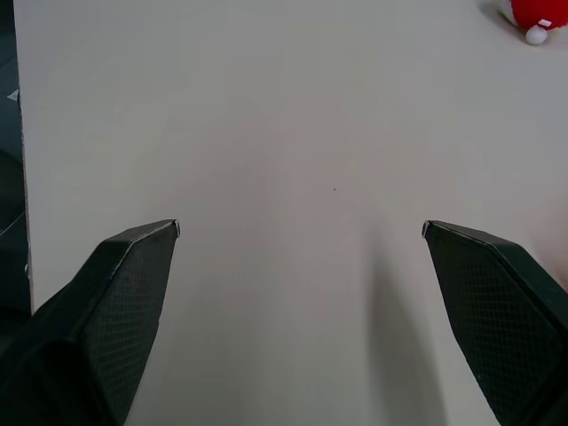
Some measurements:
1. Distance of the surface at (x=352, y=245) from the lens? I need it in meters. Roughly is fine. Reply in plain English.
About 0.13 m from the camera.
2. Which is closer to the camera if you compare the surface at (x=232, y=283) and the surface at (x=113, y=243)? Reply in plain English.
It looks like the surface at (x=113, y=243) is nearer.
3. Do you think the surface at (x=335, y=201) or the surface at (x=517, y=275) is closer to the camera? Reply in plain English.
Closer: the surface at (x=517, y=275)
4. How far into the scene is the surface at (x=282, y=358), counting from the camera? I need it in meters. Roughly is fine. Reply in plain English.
0.10 m, roughly.
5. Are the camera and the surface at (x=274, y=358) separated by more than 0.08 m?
Yes.
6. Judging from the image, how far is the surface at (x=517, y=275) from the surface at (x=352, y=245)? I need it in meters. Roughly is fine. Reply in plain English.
Straight line: 0.07 m.
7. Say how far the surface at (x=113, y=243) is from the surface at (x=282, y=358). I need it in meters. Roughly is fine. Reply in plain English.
Roughly 0.06 m.
